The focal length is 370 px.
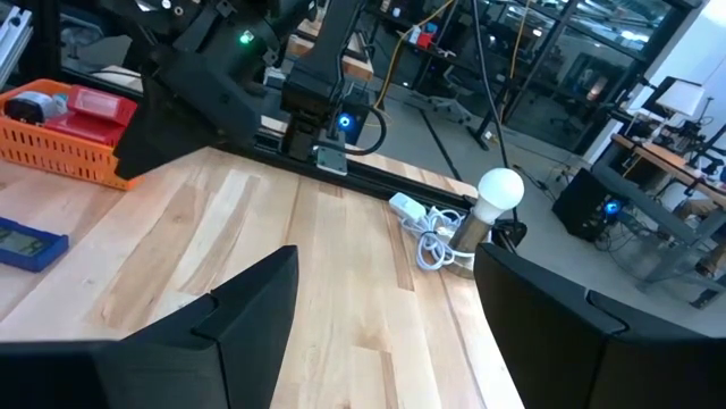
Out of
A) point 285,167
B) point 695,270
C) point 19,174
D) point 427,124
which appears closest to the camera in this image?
point 19,174

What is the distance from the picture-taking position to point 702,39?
4.072m

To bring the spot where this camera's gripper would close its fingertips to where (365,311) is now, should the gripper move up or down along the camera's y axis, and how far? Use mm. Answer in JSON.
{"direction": "down", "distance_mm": 98}

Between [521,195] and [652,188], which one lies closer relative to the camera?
[521,195]

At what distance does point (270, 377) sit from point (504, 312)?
0.189ft

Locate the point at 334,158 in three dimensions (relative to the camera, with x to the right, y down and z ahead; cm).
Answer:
(-4.4, -7.3, 61.4)

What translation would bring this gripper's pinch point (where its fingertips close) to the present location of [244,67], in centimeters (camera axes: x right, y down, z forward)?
(-9.5, -11.7, 16.1)

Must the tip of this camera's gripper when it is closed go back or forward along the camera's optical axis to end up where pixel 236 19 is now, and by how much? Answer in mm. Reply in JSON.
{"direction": "forward", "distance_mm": 146}

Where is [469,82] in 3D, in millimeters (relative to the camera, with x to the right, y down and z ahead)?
(1324, -1471, 4530)

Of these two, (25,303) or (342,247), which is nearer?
(25,303)

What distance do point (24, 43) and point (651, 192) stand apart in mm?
4127

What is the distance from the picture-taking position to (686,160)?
3.121 meters

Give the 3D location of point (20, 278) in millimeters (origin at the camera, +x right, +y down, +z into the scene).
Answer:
(-267, 60, 289)

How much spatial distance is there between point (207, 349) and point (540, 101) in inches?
213.58

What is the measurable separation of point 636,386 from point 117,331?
33.3cm

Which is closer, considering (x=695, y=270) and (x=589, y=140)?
(x=695, y=270)

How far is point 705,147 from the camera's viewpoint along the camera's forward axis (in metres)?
3.116

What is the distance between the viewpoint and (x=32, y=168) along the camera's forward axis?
15.26 inches

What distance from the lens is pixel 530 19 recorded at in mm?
4371

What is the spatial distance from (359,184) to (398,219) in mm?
86

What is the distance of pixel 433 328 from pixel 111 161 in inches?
15.29

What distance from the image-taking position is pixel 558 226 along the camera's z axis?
3.160 meters

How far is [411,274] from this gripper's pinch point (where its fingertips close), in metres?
0.385

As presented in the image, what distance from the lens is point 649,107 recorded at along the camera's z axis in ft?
11.674

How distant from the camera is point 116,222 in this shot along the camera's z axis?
14.64 inches

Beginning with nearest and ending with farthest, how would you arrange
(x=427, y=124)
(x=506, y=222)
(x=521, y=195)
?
(x=521, y=195) → (x=506, y=222) → (x=427, y=124)

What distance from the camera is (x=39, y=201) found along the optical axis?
14.03 inches
